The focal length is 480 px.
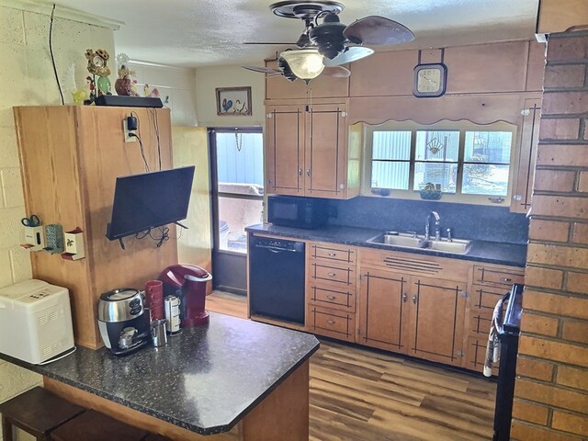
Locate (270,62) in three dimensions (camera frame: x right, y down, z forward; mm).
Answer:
(-212, -1424, 4305)

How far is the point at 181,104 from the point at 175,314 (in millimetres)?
3227

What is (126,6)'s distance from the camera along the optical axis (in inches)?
99.2

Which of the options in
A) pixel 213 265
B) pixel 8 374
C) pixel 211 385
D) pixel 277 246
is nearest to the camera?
pixel 211 385

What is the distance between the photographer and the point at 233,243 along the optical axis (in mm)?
5578

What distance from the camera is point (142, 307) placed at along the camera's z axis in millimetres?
2348

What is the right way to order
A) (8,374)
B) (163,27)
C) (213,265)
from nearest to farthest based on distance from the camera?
(8,374) < (163,27) < (213,265)

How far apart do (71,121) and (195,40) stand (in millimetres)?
1619

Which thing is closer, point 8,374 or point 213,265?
point 8,374

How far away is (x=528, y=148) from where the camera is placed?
11.2 feet

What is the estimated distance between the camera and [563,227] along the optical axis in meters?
1.59

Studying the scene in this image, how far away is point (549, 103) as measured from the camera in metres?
1.57

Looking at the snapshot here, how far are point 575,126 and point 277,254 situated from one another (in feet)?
10.1

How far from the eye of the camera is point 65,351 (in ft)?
7.60

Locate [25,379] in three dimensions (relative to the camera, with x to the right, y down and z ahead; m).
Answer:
(-1.41, 0.83, 2.49)

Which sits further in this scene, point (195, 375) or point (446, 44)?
point (446, 44)

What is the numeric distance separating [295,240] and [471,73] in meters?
1.95

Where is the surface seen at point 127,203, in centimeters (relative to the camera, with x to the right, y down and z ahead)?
(-78, -8, 223)

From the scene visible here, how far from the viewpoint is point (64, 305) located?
2.31 m

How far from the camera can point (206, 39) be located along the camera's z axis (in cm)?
347

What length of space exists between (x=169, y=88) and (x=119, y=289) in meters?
3.13

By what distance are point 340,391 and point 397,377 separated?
500mm

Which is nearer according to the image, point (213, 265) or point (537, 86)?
point (537, 86)
